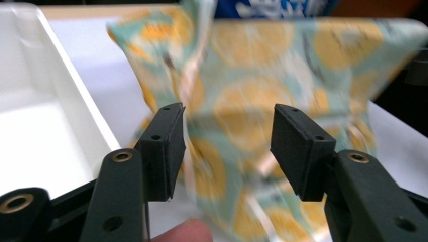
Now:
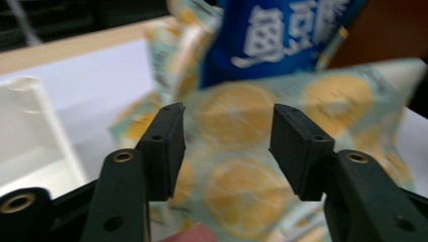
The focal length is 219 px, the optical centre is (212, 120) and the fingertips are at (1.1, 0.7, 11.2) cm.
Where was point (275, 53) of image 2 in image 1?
[273, 11]
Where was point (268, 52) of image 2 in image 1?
[267, 7]
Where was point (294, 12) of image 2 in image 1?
out of view
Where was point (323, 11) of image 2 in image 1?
out of view
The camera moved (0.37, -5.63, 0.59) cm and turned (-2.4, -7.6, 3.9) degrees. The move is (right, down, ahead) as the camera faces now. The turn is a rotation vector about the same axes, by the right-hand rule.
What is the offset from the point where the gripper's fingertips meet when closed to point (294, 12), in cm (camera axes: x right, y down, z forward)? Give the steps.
Same point in image 1: out of view, so can't triangulate
Depth by eye: about 15.2 cm
Right of the camera = (x - centre x) * depth / focal length = (294 - 212) * 15.2 / 219 = 5.7 cm
Down from the camera = (y - centre y) * depth / focal length = (12 - 120) * 15.2 / 219 = -7.5 cm
From the fingertips = (right, down, depth) - fingertips = (5.7, -7.5, 15.2) - (1.1, 0.7, 11.2) = (4.6, -8.2, 4.0) cm
If I closed now, would that point be between the fingertips? no
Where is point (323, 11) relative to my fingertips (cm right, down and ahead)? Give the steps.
Same point in image 1: out of view, so can't triangulate
Depth by eye: about 17.3 cm
Right of the camera = (x - centre x) * depth / focal length = (323 - 212) * 17.3 / 219 = 8.8 cm
Down from the camera = (y - centre y) * depth / focal length = (11 - 120) * 17.3 / 219 = -8.6 cm
From the fingertips = (right, down, depth) - fingertips = (8.8, -8.6, 17.3) - (1.1, 0.7, 11.2) = (7.7, -9.3, 6.1) cm
If I closed now, would that point be between the fingertips? no
